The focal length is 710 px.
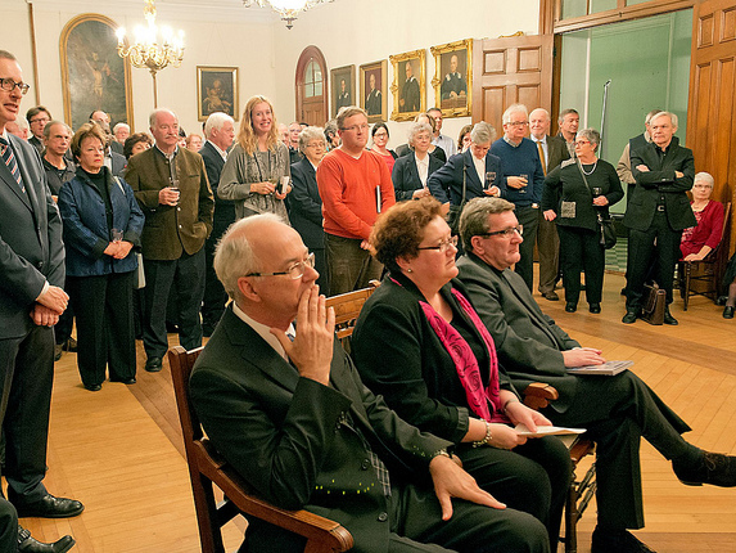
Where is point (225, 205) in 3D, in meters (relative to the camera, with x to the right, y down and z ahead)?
(-1.19, -0.60, 5.94)

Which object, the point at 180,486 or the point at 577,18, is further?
the point at 577,18

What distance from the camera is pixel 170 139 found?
4.79 m

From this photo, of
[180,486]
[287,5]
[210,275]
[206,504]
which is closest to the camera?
[206,504]

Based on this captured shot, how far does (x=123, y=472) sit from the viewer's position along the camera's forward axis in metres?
3.39

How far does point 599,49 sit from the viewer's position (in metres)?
11.2

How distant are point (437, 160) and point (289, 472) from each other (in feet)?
18.6

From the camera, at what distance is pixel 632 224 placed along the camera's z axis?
653 centimetres

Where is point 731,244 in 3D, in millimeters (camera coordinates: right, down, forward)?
(3618, -313, 7144)

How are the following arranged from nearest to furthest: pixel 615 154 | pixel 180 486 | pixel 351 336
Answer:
1. pixel 351 336
2. pixel 180 486
3. pixel 615 154

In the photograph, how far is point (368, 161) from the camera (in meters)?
4.89

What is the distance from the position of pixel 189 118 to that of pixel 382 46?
187 inches

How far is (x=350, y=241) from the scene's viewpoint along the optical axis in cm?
487

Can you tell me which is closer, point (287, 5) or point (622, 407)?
point (622, 407)

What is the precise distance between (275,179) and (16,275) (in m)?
2.79

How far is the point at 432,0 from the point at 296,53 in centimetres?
474

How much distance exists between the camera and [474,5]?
9786 mm

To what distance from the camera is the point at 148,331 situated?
5.00 metres

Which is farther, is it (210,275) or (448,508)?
(210,275)

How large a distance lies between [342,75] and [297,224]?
25.5 feet

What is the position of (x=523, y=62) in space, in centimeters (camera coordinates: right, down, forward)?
(191, -262, 877)

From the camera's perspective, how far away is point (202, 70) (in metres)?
14.5

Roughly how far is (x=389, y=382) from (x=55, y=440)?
2.37 m
